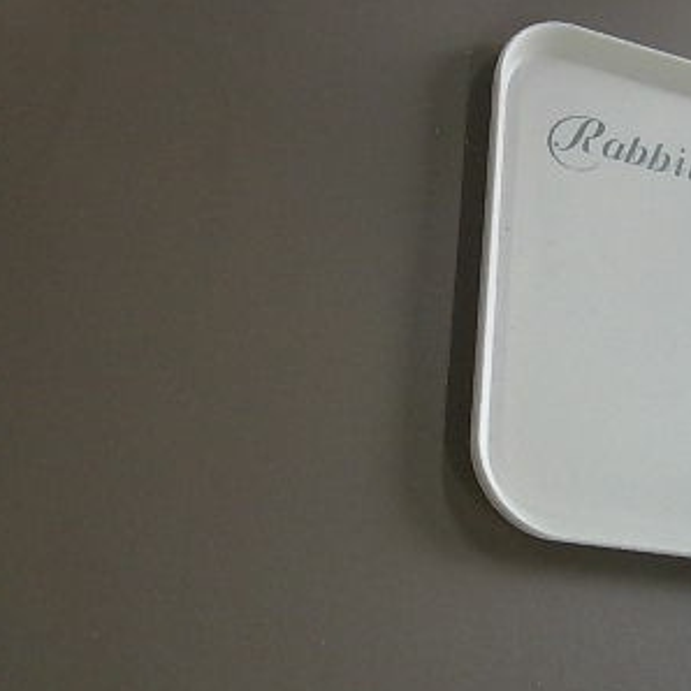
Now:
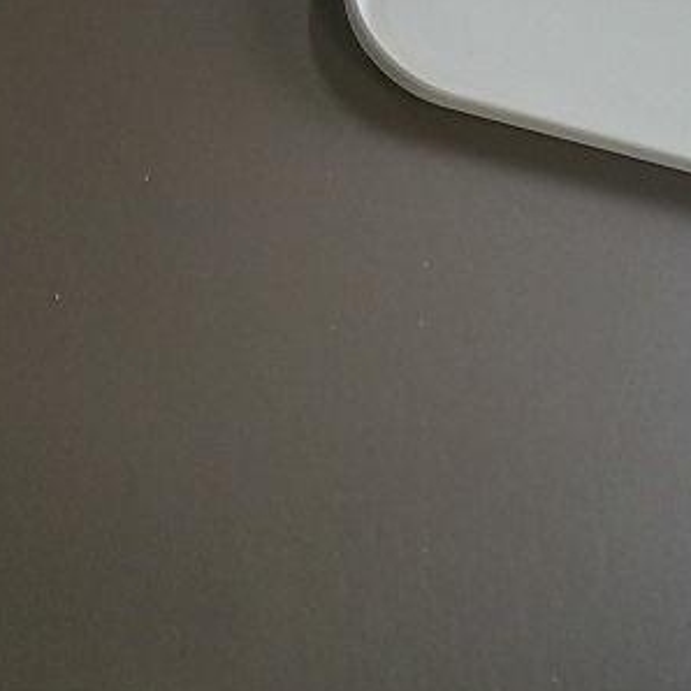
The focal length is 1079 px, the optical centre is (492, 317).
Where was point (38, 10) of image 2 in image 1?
[234, 505]
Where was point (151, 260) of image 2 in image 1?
out of view
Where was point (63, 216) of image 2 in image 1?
[262, 690]
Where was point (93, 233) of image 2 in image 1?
out of view
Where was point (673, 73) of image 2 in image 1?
out of view
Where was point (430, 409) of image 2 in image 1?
out of view
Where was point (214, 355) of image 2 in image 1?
out of view
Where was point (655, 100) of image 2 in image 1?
out of view
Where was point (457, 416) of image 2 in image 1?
out of view
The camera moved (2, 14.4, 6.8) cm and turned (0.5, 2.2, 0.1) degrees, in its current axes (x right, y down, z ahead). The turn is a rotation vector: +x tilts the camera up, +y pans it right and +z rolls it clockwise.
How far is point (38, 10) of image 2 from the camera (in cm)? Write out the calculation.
In image 1: (234, 505)
Lens distortion: small
Corrected for the turn = (234, 505) rotated by (-0.5, -2.2, -0.1) degrees = (190, 517)
Disparity in y = 517 − 10 = 507 px
Pixels from centre = 517 − 317 = 200 px
Depth = (focal length × move down − pixels from centre × move ahead) / disparity = (1079 × 14.4 − 200 × 6.8) / 507 = (15537.6 − 1360) / 507 = 14177.6 / 507 = 28.0 cm
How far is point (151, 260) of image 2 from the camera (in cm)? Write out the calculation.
In image 1: out of view, so can't triangulate
Depth by eye ≈ 27.0 cm
